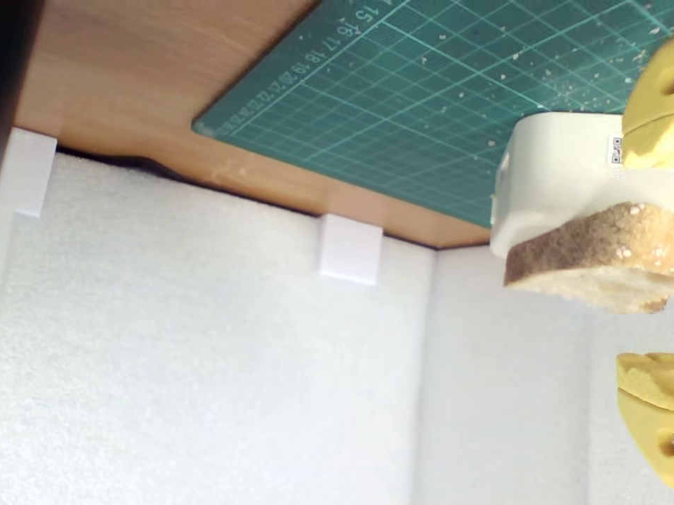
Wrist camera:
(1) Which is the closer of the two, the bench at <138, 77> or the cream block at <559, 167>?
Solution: The cream block.
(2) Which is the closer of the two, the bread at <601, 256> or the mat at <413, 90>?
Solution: The bread.
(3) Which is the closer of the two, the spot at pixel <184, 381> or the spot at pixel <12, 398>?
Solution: The spot at pixel <12, 398>.
